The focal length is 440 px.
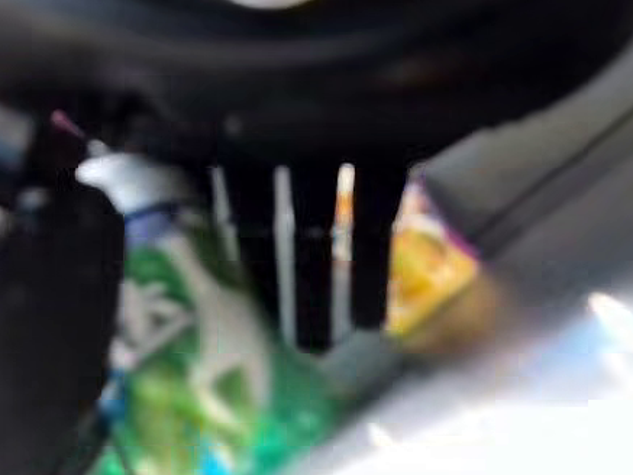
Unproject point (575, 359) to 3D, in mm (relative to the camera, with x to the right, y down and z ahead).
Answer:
(52, 25, 89)

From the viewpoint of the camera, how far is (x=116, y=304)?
0.249 ft

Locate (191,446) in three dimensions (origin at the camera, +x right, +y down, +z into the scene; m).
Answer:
(-0.025, 0.042, 0.085)

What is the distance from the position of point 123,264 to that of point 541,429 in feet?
0.27

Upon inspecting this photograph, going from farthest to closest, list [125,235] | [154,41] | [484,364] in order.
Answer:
1. [484,364]
2. [125,235]
3. [154,41]

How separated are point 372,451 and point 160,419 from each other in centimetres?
4.6

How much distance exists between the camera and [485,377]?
102 mm

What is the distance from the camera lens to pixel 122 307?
0.274ft

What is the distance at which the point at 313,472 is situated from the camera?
0.10 metres

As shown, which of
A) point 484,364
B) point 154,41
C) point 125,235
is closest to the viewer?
point 154,41

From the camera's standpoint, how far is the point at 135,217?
9.4cm

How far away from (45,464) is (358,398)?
7.1 cm

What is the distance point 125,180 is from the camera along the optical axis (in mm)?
98

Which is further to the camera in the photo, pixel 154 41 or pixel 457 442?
pixel 457 442

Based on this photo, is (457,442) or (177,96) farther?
(457,442)

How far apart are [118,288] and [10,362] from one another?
1.9 cm

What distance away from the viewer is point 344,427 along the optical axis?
0.10 metres

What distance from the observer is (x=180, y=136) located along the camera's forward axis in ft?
0.21

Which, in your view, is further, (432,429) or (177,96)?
(432,429)

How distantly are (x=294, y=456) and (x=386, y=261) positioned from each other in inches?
2.04

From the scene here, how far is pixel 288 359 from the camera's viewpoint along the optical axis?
0.321 ft

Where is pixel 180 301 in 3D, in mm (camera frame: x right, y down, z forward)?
(-29, 14, 90)
